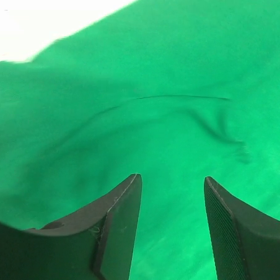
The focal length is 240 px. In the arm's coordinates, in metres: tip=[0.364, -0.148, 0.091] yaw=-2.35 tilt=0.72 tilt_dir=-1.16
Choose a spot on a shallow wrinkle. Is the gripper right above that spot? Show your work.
Shallow wrinkle: pixel (221, 127)
Spot straight below the gripper: (145, 153)
Offset right in the image: about 0.075 m
Offset up in the image: about 0.022 m
Image right, in the arm's axes = (cos(yaw), sin(yaw)) = (cos(-2.35), sin(-2.35)) = (-0.703, -0.711)
Image up, in the arm's axes = (-sin(yaw), cos(yaw)) = (0.711, -0.703)
Move = offset right * image right + offset up * image up = 0.075 * (-0.703, -0.711) + 0.022 * (0.711, -0.703) = (-0.037, -0.069) m
Goal = tip + move = (0.364, -0.148) + (-0.037, -0.069) = (0.327, -0.217) m
Length of the move = sqrt((-0.037)^2 + (-0.069)^2) = 0.078 m
Lined up (within 0.02 m)? 0.078 >= 0.02, so no
